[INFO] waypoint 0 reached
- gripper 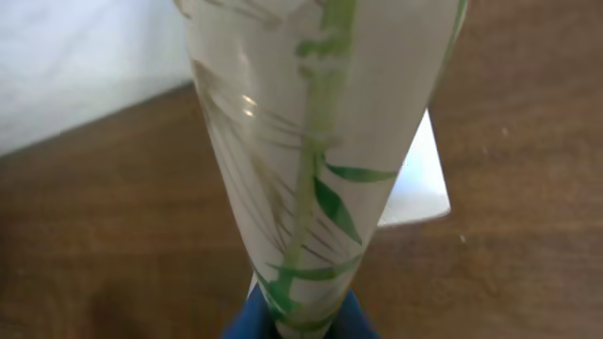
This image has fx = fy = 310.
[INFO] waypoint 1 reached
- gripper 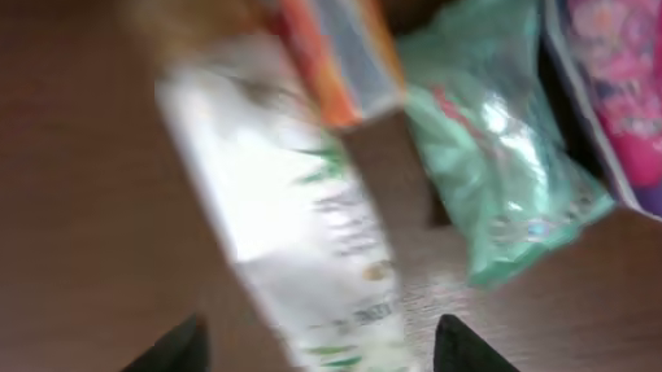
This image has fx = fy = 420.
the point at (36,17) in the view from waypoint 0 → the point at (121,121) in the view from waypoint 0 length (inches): 5.4
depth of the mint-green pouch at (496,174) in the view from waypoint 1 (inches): 6.9
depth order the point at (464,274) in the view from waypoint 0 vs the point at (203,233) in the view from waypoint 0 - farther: point at (203,233) in the view from waypoint 0
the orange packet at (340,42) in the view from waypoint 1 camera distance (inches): 5.5
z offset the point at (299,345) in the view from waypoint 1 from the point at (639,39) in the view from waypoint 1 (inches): 1.5
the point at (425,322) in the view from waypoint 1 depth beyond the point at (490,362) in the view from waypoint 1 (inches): 6.0
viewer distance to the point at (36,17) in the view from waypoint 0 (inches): 8.1
